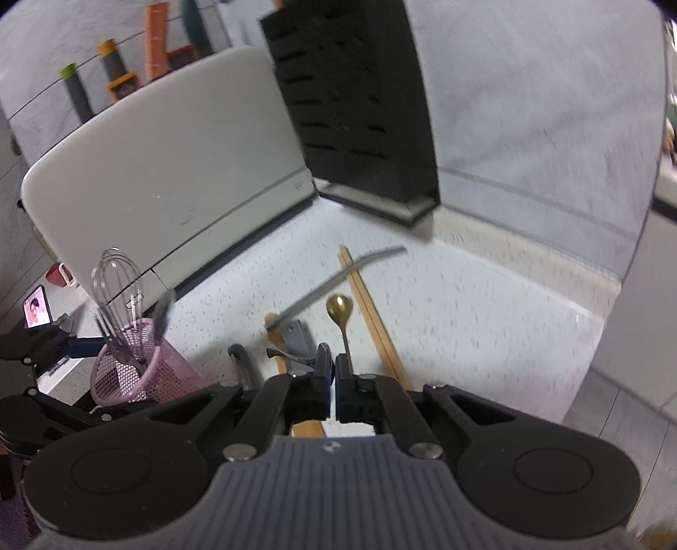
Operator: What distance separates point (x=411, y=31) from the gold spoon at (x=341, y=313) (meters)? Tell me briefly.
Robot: Roughly 0.281 m in a straight line.
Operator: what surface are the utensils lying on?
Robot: a speckled white countertop
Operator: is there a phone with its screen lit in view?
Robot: yes, at the left
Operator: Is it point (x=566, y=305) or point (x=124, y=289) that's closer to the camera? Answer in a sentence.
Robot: Point (x=566, y=305) is in front.
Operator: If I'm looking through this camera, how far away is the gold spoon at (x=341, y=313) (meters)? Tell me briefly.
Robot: Roughly 0.314 m from the viewpoint.
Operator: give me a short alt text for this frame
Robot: A black robot gripper reaches over a speckled white counter with scattered kitchen utensils.
